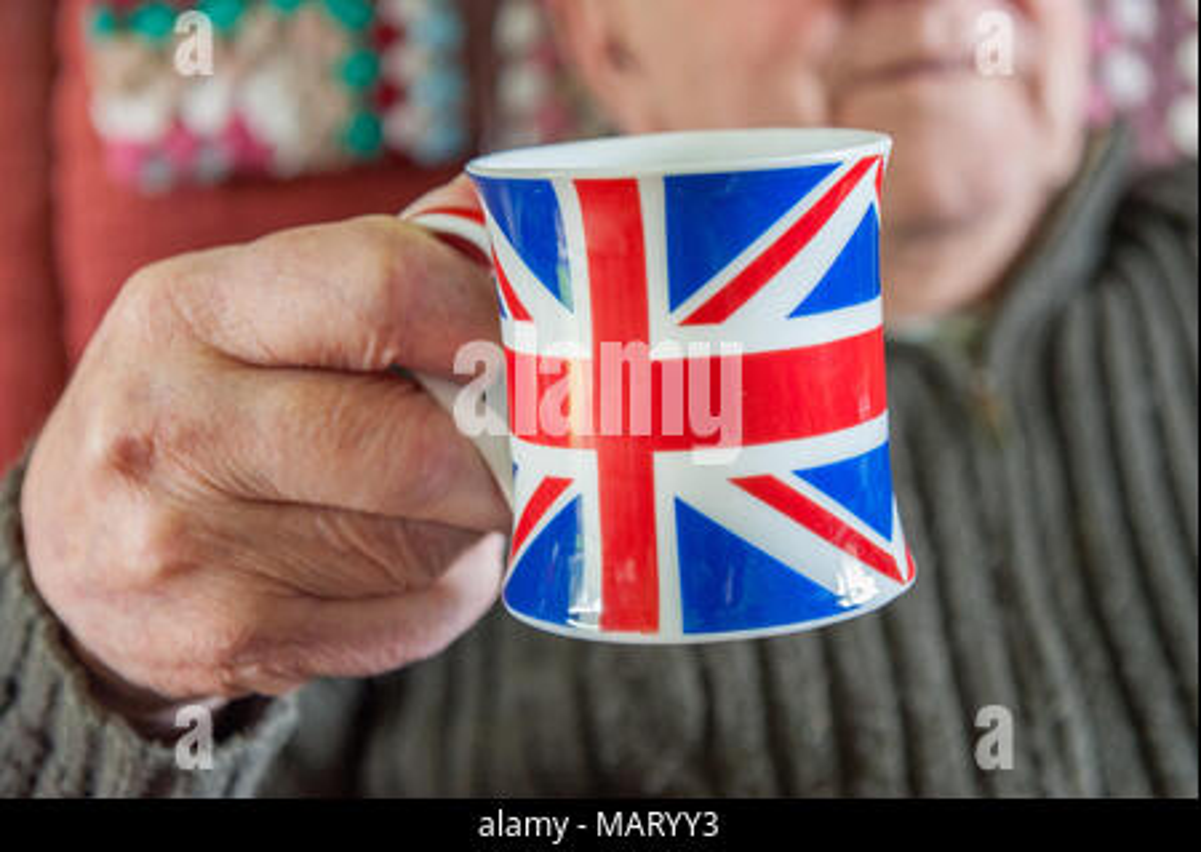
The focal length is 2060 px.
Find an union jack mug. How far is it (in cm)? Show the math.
Pixel: (689, 380)
Edge pixels: (657, 134), (721, 636)
Apparent size = √((721 - 657)² + (636 - 134)²) = 506 px
Actual size ≈ 9.5 cm
Distance = focal length × actual size / apparent size = 2060 × 9.5 / 506 = 38.7 cm
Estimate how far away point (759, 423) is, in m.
0.384
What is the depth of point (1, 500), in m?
0.490
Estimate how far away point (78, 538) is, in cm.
46.8
